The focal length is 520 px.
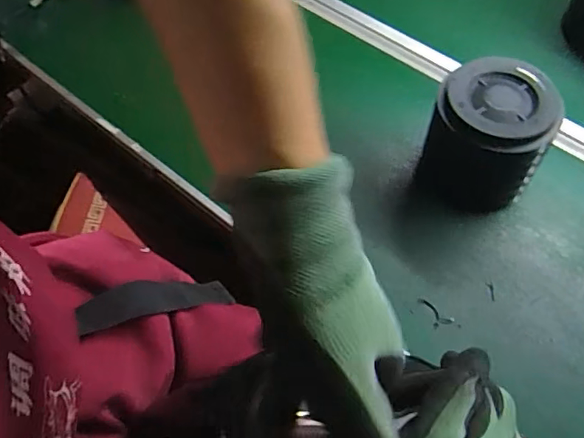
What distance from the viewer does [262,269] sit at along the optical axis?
203mm

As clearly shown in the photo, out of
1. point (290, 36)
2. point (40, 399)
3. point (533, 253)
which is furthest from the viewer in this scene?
point (533, 253)

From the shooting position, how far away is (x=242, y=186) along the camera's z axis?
7.57 inches

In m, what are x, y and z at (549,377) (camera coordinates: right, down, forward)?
(0.252, 0.155, 0.507)

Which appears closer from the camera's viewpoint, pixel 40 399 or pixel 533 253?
pixel 40 399

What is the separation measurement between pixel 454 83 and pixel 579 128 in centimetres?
20.8

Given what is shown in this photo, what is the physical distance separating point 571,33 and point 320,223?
0.767m

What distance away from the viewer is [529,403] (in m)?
0.498

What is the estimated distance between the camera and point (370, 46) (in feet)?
2.373

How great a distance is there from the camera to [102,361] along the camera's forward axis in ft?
1.240

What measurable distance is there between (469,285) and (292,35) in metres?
0.437

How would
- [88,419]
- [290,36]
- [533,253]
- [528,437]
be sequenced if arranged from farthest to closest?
[533,253] > [528,437] > [88,419] > [290,36]

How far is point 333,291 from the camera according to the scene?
197mm

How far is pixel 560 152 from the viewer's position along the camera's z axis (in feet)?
2.043

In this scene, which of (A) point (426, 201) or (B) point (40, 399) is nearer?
(B) point (40, 399)

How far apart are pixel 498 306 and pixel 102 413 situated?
0.395m

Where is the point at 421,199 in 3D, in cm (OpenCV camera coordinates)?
(15.3, -2.3, 61.6)

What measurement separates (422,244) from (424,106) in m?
0.184

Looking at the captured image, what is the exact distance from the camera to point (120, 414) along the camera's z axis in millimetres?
380

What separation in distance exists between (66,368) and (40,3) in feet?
2.325

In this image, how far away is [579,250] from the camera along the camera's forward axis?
1.880 ft

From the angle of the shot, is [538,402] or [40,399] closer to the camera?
[40,399]

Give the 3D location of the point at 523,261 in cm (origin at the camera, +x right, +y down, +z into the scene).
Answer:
(25.4, 4.6, 56.9)
